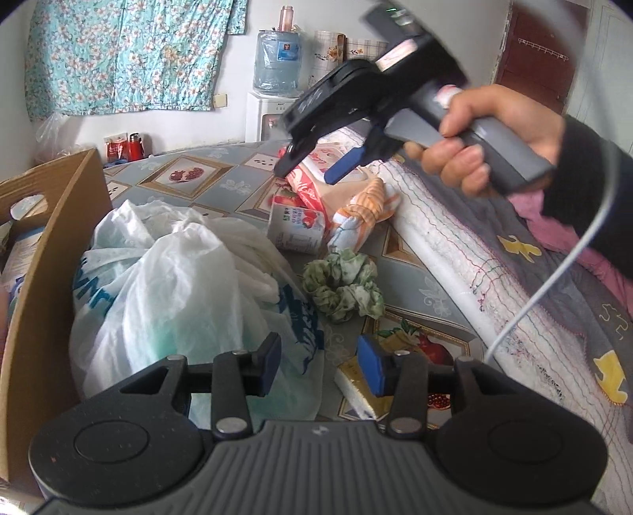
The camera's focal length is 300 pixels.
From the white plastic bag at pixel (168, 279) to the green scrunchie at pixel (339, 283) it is 18.5 centimetres.
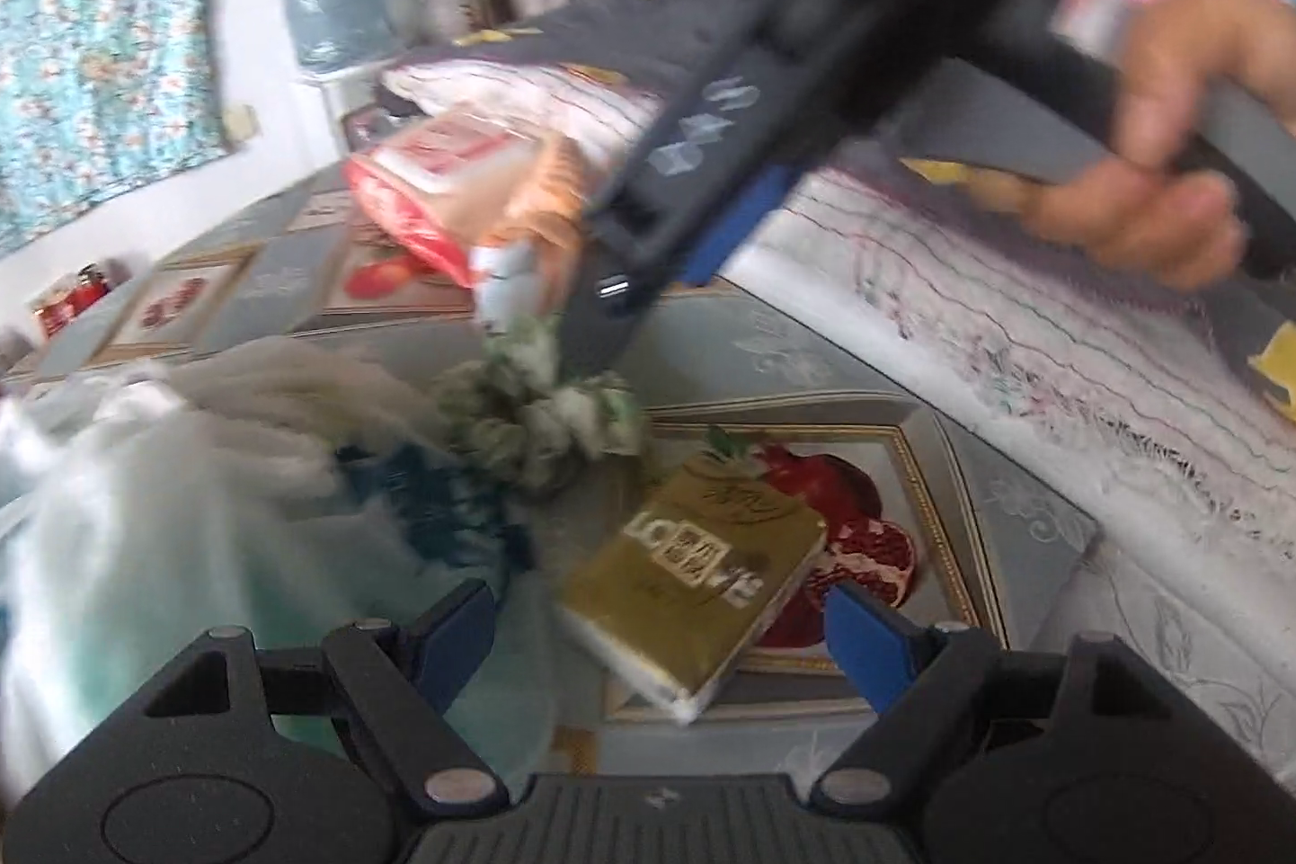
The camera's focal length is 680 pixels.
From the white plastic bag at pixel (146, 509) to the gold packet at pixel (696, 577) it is 15.2 centimetres.
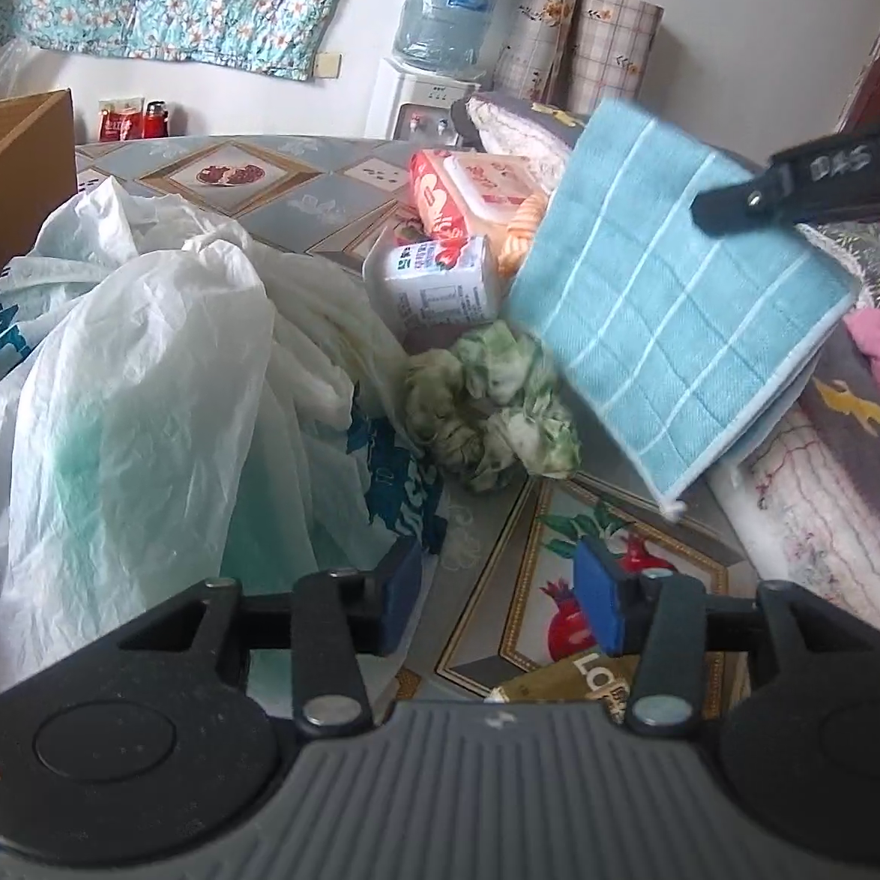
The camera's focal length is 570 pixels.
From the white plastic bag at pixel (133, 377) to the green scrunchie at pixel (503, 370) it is 17.0 centimetres.
